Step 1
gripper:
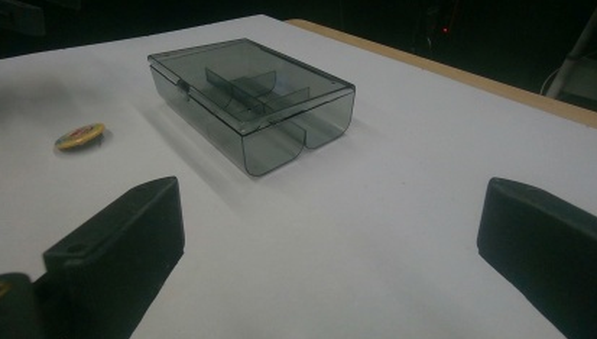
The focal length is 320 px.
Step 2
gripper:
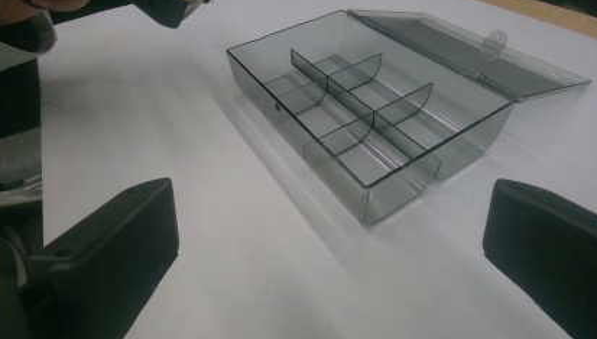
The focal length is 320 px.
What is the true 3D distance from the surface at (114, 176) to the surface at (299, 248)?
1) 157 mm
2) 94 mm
1
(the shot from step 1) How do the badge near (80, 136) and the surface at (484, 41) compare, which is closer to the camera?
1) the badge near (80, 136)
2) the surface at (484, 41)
1
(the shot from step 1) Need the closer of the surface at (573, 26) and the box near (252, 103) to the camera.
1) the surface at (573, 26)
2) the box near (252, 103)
2
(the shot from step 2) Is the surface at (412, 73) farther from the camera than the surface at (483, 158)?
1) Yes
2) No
1
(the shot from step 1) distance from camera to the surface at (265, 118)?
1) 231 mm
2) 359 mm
1
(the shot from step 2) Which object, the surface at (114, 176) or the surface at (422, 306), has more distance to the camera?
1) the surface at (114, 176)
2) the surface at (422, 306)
1
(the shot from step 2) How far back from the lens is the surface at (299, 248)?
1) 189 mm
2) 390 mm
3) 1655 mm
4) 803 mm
1
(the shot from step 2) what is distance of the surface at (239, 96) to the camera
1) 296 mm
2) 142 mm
1
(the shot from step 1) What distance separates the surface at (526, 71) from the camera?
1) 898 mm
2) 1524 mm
2
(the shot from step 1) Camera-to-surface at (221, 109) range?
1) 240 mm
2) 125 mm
1
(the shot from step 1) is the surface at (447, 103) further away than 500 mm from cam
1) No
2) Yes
1
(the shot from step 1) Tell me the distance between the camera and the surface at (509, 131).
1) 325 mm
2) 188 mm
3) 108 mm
1
